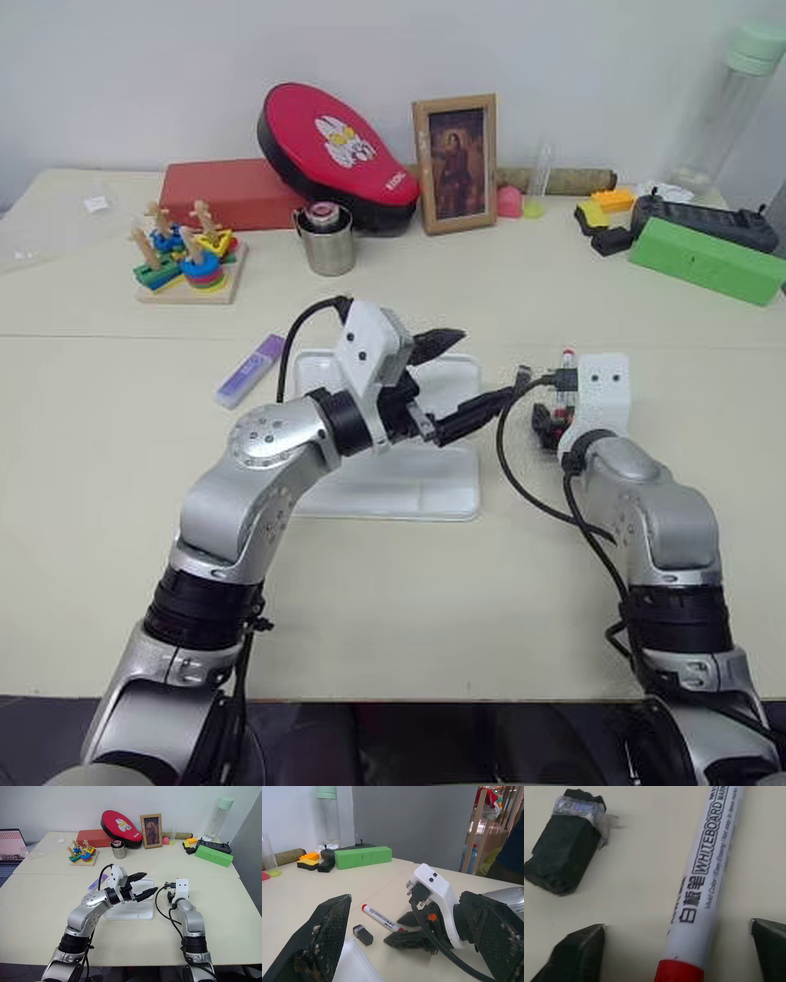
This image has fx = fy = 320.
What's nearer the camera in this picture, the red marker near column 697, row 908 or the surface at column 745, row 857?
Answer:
The red marker near column 697, row 908.
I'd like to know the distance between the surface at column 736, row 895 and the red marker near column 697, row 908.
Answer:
About 0.023m.
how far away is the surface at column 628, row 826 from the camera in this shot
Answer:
About 0.135m.
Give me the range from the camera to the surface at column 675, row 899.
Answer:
About 0.116m.
